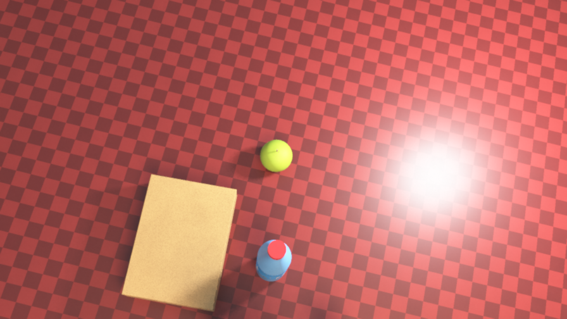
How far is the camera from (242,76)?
4.157 feet

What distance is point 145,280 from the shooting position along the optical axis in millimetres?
1069

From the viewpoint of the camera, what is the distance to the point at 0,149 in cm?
118.6

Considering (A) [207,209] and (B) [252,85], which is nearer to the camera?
(A) [207,209]

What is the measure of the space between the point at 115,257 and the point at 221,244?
21.7 centimetres

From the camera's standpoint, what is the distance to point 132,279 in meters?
1.068

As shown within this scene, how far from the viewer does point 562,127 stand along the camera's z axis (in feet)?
4.198

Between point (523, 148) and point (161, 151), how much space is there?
77.7cm

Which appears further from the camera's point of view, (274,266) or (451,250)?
(451,250)

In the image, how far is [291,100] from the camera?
1258 mm

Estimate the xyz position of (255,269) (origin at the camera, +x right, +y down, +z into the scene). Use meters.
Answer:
(-0.056, 0.218, 1.147)

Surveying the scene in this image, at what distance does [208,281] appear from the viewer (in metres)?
1.076

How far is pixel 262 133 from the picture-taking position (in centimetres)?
123.2

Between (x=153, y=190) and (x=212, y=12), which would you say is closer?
(x=153, y=190)

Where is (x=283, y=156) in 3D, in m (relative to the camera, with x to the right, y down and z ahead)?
(0.001, -0.007, 1.159)

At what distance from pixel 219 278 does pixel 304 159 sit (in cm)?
30.6

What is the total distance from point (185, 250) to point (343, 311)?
33.1 centimetres
